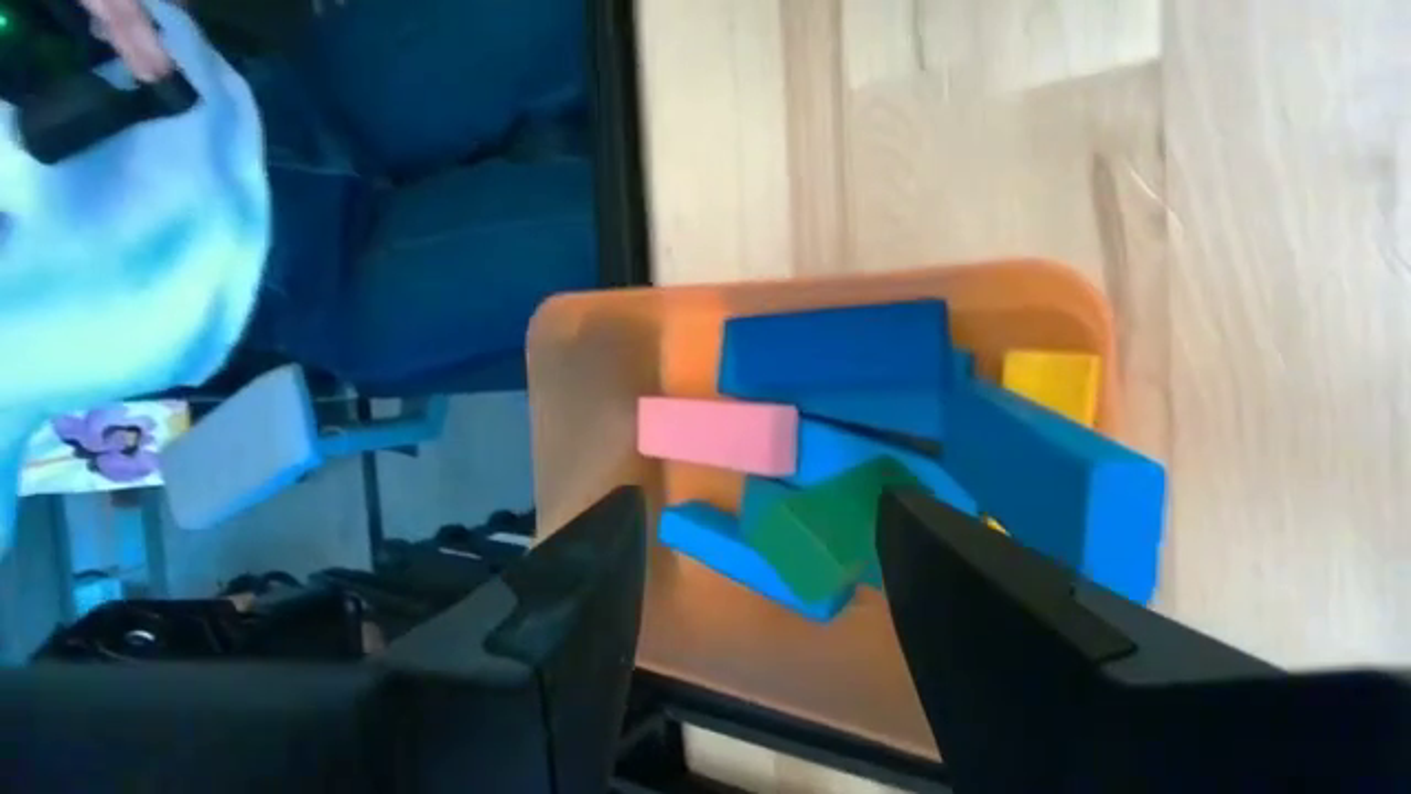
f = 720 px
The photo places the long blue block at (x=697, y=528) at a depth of 27.0 centimeters.
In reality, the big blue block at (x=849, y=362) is 3.6 centimeters wide.
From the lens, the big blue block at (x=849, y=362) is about 22.7 centimeters away.
